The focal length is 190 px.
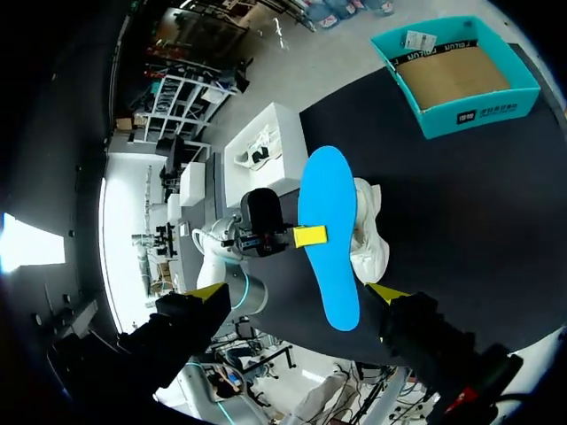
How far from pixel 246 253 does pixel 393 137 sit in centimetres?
47.9

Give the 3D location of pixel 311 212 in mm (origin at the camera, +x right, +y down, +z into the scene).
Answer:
(19, -7, 246)

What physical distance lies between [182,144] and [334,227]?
12.032ft

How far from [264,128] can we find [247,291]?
1.952 feet

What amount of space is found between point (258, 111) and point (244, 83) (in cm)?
89.5

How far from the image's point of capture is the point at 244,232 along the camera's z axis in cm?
30.3

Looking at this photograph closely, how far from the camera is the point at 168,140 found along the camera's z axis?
3.333 meters

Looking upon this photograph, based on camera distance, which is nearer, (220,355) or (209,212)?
(209,212)

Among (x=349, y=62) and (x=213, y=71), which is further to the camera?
(x=213, y=71)

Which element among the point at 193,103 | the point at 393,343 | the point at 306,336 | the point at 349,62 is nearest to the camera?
the point at 393,343

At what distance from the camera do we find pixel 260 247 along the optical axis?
0.939 ft

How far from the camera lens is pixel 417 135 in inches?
15.33

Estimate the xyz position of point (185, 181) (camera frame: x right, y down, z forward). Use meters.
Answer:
(-0.954, -0.308, 1.370)

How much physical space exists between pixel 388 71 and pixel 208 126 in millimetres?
4152

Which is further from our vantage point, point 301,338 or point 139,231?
point 139,231

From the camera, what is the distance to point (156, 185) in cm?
332.5

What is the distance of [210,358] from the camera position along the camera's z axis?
1.569 meters

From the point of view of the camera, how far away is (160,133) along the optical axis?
3129 millimetres

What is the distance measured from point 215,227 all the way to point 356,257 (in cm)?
34.2

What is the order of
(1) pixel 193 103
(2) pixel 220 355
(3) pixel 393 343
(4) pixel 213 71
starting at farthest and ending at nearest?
(1) pixel 193 103 > (4) pixel 213 71 > (2) pixel 220 355 > (3) pixel 393 343

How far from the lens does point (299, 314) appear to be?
69.5 centimetres

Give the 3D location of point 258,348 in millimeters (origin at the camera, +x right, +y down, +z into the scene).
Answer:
(-443, 1491, 1712)

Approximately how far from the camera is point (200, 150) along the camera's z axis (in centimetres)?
346.4
